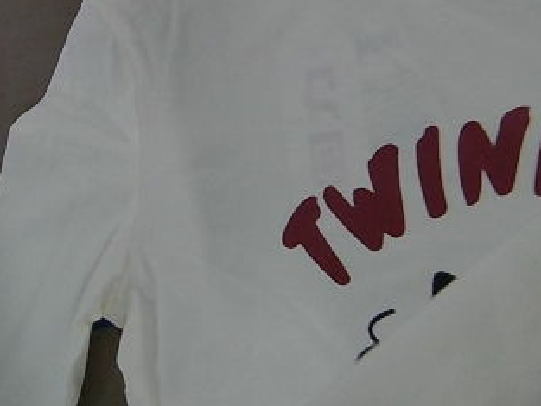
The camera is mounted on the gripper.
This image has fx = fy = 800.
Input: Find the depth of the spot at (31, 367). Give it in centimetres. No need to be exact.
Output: Roughly 54 centimetres from the viewpoint.
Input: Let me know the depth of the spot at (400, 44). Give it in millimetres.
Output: It's 431 millimetres away.
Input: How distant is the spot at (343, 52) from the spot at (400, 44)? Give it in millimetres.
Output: Just about 32 millimetres.
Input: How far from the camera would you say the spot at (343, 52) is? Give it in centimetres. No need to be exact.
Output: It's roughly 44 centimetres from the lens.
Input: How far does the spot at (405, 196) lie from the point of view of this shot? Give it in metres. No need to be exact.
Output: It's about 0.43 metres away.
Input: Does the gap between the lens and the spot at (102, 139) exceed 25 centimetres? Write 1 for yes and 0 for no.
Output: 1
